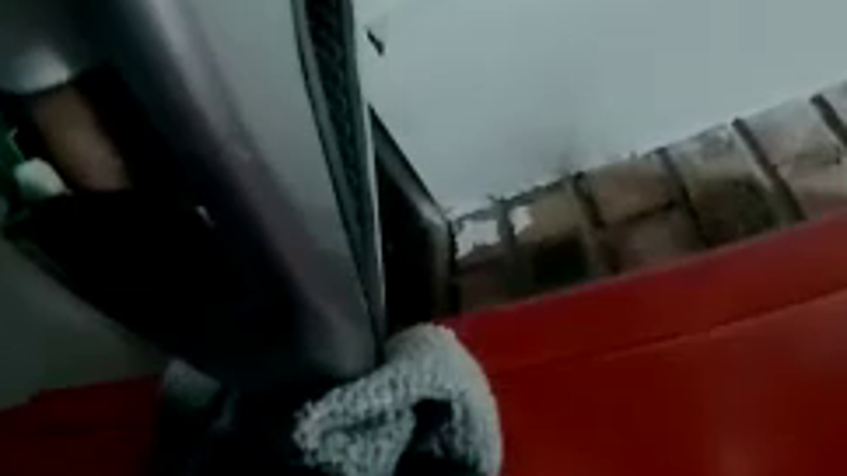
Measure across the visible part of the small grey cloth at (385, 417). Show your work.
True size ≈ 3.3 cm
Edge pixels: (290, 440), (491, 393)
Size in the image = √((491 - 290)² + (440 - 393)²) = 206 px
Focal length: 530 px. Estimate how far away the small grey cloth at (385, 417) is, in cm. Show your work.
Distance from the camera = focal length · true size / size in the image = 530 · 3.3 / 206 = 8.5 cm
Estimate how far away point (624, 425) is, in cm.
9.1
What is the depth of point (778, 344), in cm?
8.4
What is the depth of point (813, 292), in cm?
8.5
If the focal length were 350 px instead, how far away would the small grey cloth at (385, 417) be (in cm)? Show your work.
Distance from the camera = focal length · true size / size in the image = 350 · 3.3 / 206 = 5.6 cm
